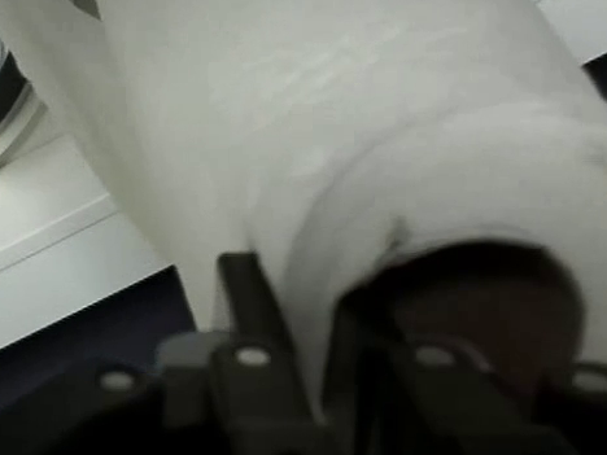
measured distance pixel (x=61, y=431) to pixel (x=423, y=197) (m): 0.072
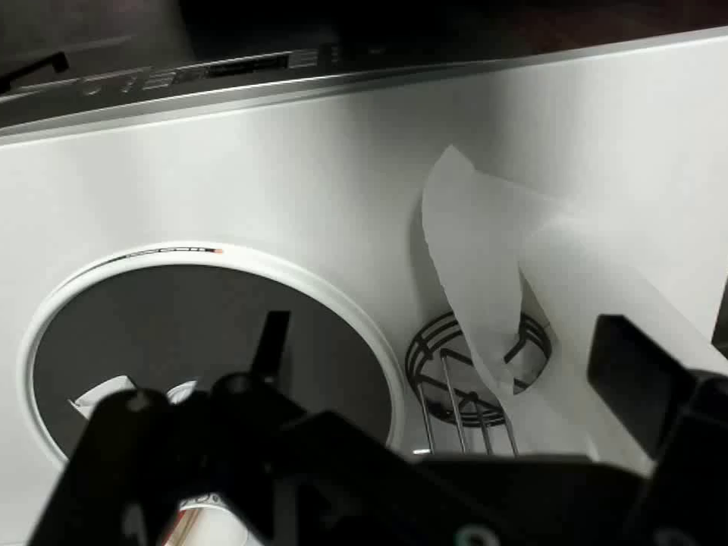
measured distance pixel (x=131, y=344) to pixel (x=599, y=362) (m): 0.546
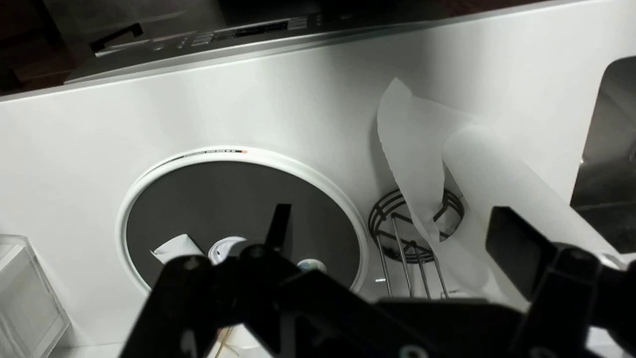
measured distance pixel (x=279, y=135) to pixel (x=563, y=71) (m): 0.404
